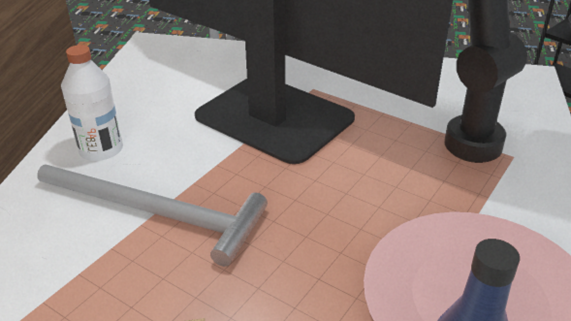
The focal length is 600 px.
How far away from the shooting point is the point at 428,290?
2.237 ft

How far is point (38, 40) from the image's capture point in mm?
1151

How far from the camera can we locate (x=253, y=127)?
0.93 m

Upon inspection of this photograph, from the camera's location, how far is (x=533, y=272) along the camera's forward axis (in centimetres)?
69.9

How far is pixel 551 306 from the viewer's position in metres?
0.66

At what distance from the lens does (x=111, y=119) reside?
34.06 inches

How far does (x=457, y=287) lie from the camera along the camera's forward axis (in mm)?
685

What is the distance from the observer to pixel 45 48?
1177mm

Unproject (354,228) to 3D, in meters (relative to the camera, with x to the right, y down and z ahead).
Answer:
(0.088, 0.086, 0.769)

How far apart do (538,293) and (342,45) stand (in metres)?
0.39

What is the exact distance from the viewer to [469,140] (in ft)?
2.82

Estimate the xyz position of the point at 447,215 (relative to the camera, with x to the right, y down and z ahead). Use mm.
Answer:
(205, 70, 765)

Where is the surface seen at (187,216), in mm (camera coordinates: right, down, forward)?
(-123, 71, 761)
